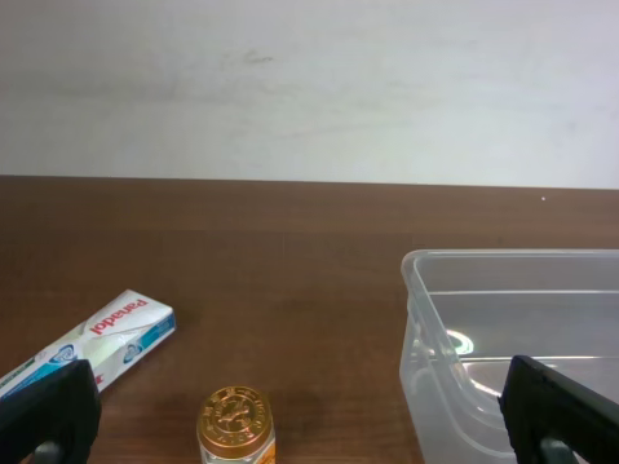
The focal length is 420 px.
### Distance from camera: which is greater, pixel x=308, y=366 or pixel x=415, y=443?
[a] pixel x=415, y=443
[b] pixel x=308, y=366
b

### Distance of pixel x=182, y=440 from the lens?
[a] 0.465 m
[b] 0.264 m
b

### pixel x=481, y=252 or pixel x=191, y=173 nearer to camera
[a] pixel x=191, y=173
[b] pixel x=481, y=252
b

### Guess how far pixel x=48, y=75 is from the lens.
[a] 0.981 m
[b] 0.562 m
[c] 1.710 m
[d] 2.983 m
b

